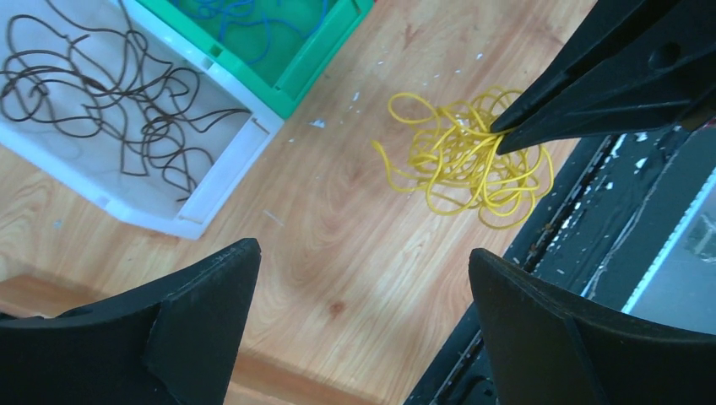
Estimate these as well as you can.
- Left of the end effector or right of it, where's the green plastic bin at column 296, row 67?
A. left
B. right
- A
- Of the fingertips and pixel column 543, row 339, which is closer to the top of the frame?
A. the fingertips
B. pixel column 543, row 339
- A
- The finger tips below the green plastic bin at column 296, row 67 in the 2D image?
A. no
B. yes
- B
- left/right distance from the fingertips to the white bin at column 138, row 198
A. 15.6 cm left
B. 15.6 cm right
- A
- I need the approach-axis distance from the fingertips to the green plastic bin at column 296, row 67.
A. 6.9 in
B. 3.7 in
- A
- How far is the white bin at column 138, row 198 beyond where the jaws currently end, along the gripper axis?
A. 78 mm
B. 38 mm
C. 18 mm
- A
